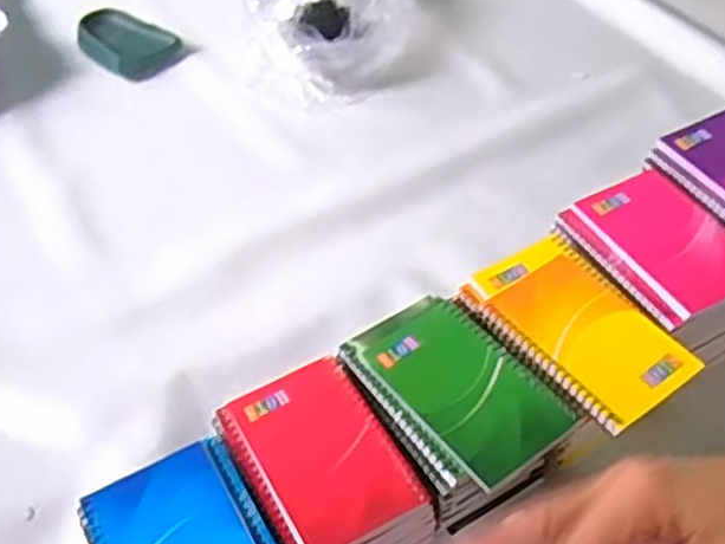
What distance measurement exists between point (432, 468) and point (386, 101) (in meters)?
0.47

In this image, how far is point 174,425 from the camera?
613mm

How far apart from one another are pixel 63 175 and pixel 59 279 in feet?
0.43

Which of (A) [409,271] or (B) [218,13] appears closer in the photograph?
(A) [409,271]

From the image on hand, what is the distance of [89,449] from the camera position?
60.4cm

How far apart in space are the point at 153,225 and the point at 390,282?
0.744 feet

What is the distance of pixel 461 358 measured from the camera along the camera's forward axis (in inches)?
21.66

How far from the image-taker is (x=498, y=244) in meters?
0.75

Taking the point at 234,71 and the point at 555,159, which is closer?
the point at 555,159

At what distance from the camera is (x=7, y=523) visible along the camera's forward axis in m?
0.56

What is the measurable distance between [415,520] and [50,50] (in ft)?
2.27

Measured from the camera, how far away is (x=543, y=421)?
1.684 ft

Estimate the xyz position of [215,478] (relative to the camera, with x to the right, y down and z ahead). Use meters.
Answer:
(-0.090, 0.126, 0.501)

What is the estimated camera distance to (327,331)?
67.4 cm

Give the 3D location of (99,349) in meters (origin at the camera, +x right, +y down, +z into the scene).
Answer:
(-0.211, 0.063, 0.668)

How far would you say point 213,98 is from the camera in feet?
2.89

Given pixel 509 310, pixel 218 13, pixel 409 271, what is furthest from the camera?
pixel 218 13

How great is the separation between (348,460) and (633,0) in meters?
0.68

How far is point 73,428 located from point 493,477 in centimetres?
32.1

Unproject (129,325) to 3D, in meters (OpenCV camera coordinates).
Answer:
(-0.192, 0.045, 0.685)

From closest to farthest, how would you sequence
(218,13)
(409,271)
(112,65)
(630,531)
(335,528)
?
(630,531), (335,528), (409,271), (112,65), (218,13)

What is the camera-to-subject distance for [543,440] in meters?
0.51
